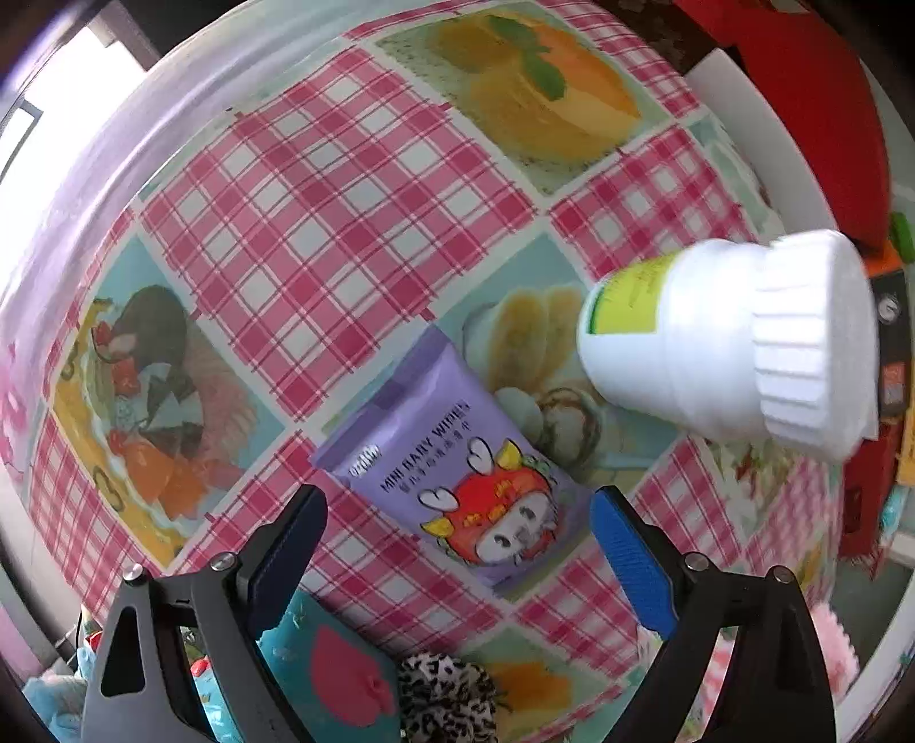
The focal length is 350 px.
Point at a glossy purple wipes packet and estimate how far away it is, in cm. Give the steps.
Pixel: (430, 450)
Edges: (414, 531), (512, 422)
Apparent size = √((512 − 414)² + (531 − 422)²) = 147 px
Real size ≈ 4.8 cm
Distance from the camera = focal length × real size / apparent size = 350 × 4.8 / 147 = 11.4 cm
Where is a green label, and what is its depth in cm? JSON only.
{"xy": [627, 300], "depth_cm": 9.3}
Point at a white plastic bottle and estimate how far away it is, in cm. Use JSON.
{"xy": [748, 342], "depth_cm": 5.1}
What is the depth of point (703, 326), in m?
0.063
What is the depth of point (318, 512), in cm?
10.3
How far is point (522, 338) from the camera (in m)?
0.128
